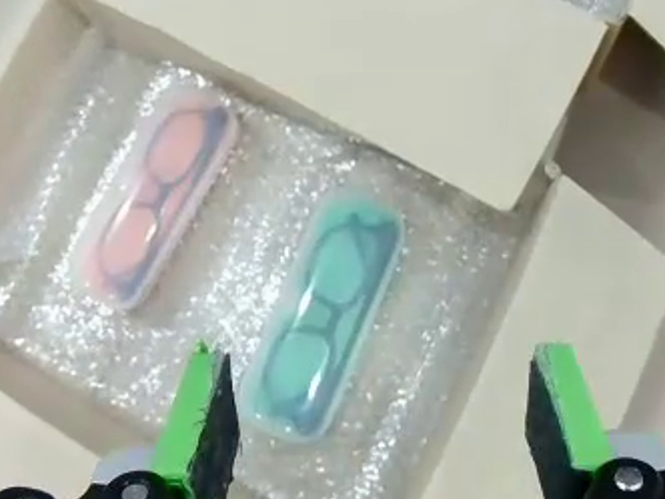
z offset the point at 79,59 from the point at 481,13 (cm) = 13
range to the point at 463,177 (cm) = 43
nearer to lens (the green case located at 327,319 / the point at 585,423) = point at 585,423
